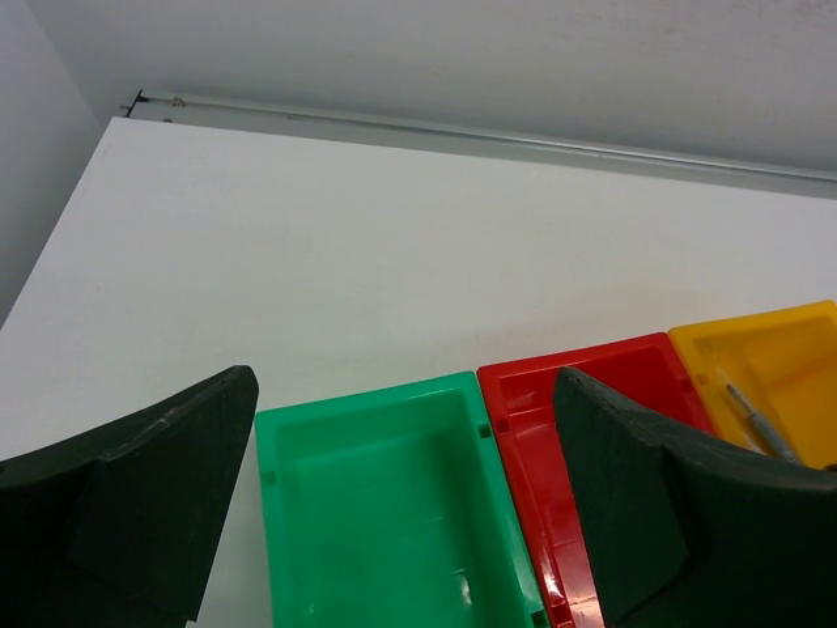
I need the approach-axis distance from the fingertips to the yellow bin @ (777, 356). Measure in cm. Just the number.
12.1

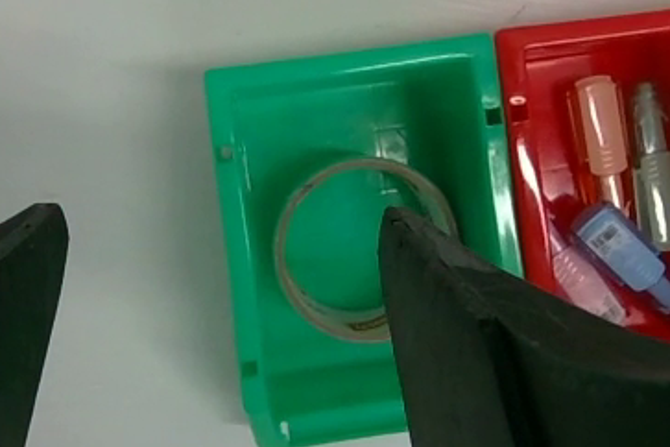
I need the approach-axis distance from the fingertips to the grey-white tape roll. Measure in cm. Just the number.
6.6

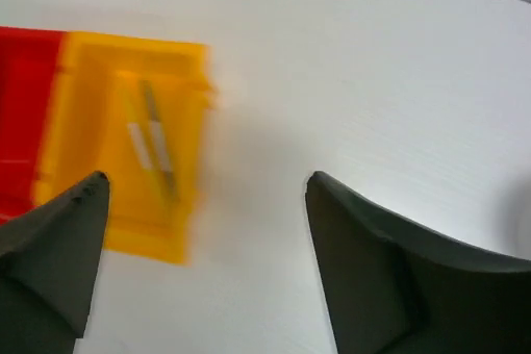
I need the approach-axis distance from the fingertips to the yellow bin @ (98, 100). Measure in cm. Just the number.
19.7

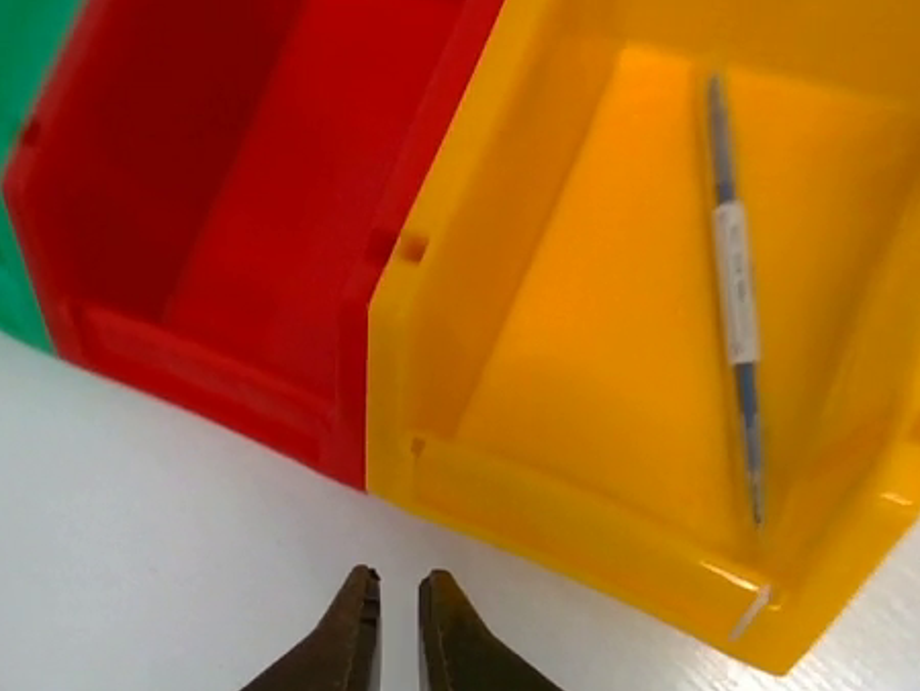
I need the approach-axis distance from the fingertips to the red bin @ (230, 142). Measure in cm. Just the number.
19.7

